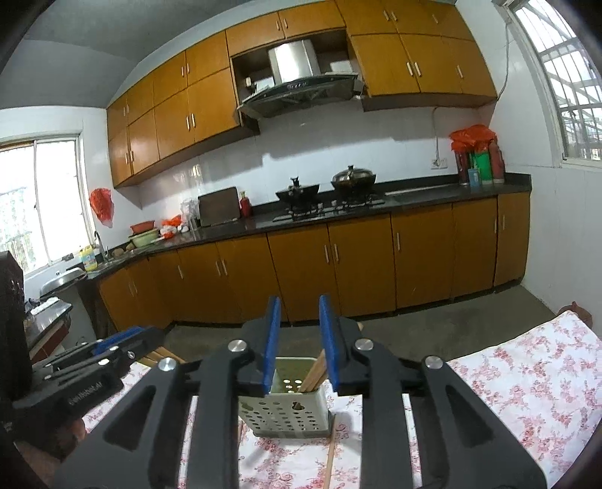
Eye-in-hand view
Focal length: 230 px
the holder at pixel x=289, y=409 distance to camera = 9.4 in.
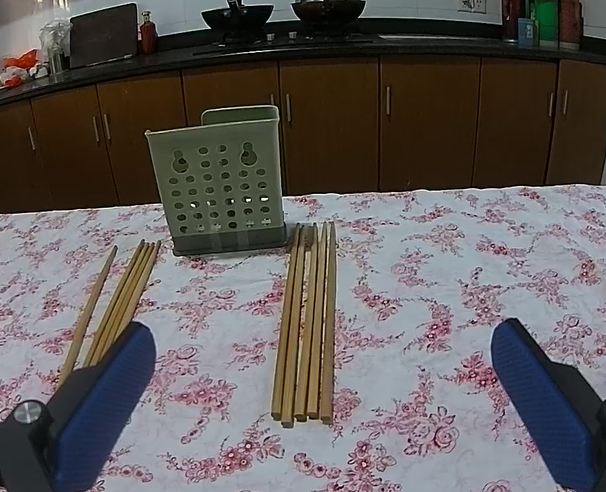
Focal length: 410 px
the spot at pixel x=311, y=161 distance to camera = 61.8 in.
